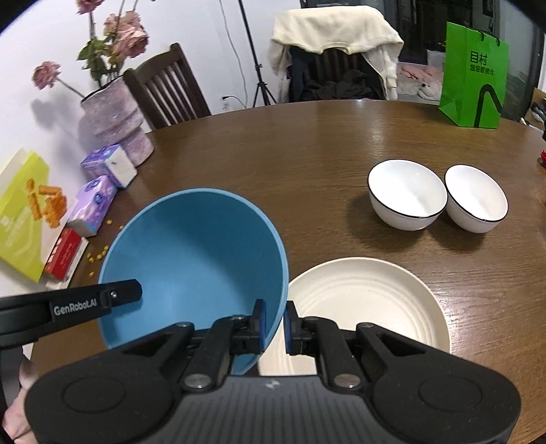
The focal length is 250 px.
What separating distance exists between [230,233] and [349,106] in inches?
23.27

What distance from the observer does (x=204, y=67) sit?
1213mm

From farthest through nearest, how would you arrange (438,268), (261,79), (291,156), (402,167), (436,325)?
(261,79)
(291,156)
(402,167)
(438,268)
(436,325)

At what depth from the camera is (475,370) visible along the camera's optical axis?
0.05m

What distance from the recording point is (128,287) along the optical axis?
0.17 m

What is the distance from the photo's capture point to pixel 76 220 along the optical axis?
434 mm

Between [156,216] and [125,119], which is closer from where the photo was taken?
[156,216]

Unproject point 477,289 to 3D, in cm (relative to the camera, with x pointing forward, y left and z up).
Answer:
(26.8, -28.6, -6.0)

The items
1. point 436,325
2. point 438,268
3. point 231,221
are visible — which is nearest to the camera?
point 231,221

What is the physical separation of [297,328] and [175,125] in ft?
2.70

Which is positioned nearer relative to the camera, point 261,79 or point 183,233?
point 183,233

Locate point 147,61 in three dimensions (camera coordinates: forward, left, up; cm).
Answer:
(70.1, 49.2, 72.4)

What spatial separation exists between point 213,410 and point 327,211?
37.4 cm

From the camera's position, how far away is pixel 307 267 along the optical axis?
34.4 centimetres

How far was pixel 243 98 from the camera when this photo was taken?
1635 millimetres

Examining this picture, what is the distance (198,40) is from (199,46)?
0.04 metres

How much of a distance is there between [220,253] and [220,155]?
40.5 cm

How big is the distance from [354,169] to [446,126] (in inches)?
13.62

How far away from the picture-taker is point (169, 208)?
0.631 ft

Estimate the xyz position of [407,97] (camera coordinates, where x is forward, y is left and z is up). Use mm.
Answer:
(2120, -1446, 1610)

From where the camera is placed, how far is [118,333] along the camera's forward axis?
15.8cm

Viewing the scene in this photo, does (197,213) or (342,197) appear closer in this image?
(197,213)

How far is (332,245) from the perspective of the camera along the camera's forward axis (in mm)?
357
